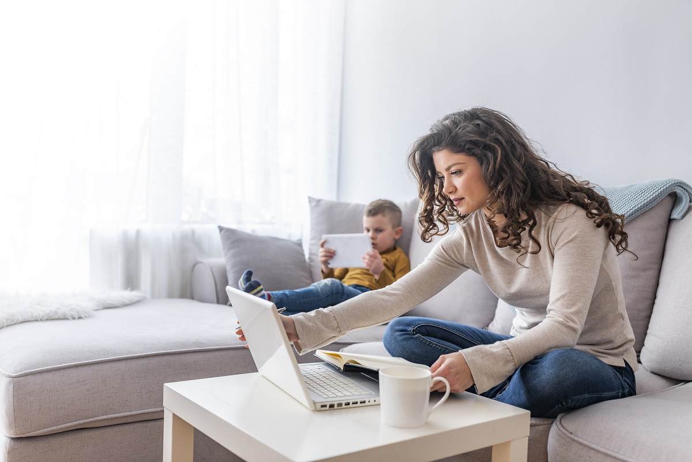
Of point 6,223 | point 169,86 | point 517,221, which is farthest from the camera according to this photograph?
point 169,86

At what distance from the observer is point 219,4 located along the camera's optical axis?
2.65 meters

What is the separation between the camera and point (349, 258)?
7.46 feet

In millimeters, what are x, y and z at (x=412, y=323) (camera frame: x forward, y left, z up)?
(1271, -149, -206)

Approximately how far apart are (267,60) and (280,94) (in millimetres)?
185

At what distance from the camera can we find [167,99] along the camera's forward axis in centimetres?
248

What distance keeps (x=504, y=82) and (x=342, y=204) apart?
33.9 inches

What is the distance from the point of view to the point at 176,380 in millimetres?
1466

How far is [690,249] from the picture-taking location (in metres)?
1.48

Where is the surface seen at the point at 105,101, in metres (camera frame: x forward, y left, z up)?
(2.32, 0.98, 0.53)

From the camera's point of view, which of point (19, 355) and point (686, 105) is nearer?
point (19, 355)

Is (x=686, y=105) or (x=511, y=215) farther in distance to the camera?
(x=686, y=105)

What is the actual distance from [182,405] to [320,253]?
4.61 ft

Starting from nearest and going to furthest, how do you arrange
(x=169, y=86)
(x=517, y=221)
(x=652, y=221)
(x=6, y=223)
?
(x=517, y=221) < (x=652, y=221) < (x=6, y=223) < (x=169, y=86)

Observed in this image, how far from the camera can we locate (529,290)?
126 cm

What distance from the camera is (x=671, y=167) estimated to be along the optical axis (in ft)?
5.85

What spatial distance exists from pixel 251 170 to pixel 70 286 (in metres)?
0.96

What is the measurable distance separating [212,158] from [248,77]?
0.46 metres

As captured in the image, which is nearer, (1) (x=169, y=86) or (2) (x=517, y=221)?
(2) (x=517, y=221)

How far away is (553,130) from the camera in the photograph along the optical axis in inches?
82.7

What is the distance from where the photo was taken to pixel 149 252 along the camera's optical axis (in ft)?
8.08

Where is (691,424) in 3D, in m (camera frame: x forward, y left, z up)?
(0.98, -0.60, -0.34)

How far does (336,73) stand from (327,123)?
0.93 ft
